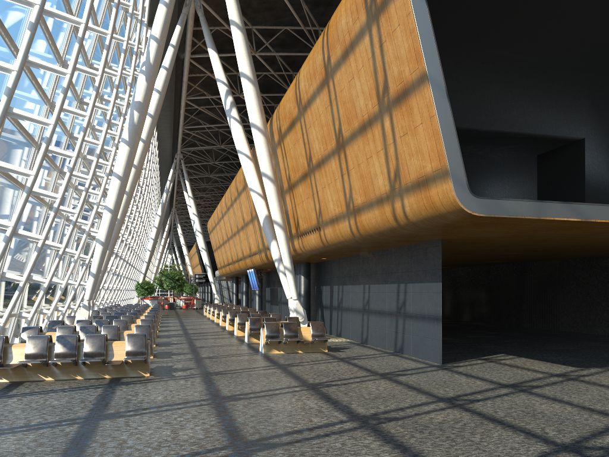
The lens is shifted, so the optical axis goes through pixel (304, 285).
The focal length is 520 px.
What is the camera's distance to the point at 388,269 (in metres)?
15.7

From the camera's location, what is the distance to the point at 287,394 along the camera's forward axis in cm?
903

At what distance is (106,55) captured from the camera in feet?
44.5

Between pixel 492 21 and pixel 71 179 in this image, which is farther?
pixel 71 179

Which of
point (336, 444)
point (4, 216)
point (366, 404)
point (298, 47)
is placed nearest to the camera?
point (336, 444)

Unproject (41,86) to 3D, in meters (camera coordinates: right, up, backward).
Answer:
(-6.11, 4.61, -12.17)

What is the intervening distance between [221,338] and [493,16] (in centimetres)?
1340

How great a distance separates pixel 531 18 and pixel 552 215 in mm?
6462

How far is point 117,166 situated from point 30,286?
468 cm

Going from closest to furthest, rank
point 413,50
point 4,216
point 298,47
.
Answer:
1. point 413,50
2. point 4,216
3. point 298,47

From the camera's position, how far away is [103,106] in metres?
16.1

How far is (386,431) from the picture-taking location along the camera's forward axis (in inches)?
261

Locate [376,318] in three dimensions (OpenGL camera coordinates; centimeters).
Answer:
(228, -105, -1658)

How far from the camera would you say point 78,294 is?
25.6 meters

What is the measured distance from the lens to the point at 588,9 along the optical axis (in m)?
12.5

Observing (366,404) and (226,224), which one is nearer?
(366,404)

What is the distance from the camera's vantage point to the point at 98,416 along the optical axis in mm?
7400

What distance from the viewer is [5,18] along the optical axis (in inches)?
376

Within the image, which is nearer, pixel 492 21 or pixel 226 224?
pixel 492 21

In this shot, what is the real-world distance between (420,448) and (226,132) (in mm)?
49561

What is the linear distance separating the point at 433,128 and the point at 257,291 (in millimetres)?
26683

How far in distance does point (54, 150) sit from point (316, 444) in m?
11.0

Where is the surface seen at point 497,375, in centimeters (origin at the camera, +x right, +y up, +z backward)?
(408, -189, -1108)
